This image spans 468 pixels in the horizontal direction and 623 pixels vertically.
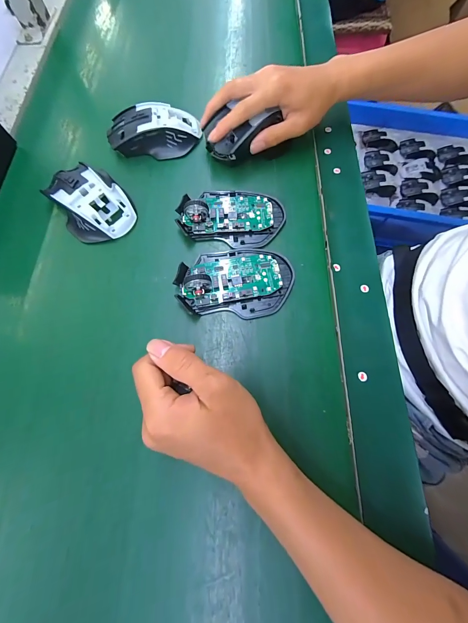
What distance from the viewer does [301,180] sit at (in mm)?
340

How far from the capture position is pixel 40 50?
0.410 m

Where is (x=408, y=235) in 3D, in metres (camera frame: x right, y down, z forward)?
(0.479, -0.216, 0.776)

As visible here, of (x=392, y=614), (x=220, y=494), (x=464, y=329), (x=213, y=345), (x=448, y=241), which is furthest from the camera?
(x=448, y=241)

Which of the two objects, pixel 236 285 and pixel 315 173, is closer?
pixel 236 285

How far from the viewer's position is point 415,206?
2.435ft

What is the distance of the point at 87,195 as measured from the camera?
11.58 inches

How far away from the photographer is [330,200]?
0.322 meters

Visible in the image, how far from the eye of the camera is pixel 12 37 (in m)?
0.432

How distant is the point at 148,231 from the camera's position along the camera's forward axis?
0.341 meters

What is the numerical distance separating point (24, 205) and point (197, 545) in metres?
0.394

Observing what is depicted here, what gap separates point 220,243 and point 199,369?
0.159 metres

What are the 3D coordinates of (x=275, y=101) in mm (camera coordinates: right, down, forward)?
(45, -229, 288)

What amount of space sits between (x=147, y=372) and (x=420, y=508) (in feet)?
0.779

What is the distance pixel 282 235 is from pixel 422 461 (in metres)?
0.349

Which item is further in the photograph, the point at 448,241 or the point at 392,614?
the point at 448,241

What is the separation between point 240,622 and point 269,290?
0.247 metres

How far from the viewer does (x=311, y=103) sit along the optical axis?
0.292 meters

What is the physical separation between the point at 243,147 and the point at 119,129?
158 millimetres

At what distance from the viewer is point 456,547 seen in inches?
34.18

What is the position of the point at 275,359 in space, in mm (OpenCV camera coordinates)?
(39, 43, 278)

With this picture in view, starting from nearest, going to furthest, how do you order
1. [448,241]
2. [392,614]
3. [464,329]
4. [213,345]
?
[392,614] → [213,345] → [464,329] → [448,241]

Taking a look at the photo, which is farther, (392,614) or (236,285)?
(236,285)
